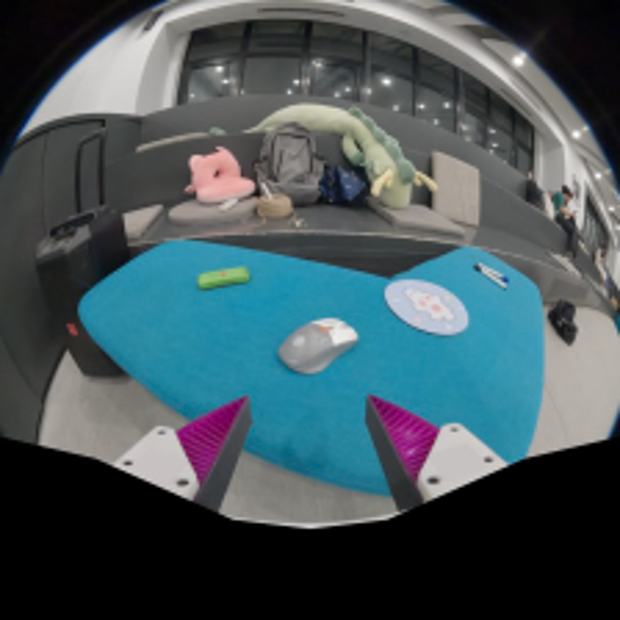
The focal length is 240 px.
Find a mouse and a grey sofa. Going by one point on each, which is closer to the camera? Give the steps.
Mouse: at (319, 344), depth ≈ 33.1 cm
Grey sofa: at (167, 167), depth ≈ 99.1 cm
Depths: 33.1 < 99.1
Closer to the camera: mouse
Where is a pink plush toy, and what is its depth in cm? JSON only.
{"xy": [214, 178], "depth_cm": 101.9}
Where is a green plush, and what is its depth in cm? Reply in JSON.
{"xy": [347, 139], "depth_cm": 106.5}
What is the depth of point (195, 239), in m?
0.745
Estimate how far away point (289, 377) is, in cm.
32.0
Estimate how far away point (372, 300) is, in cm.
48.7
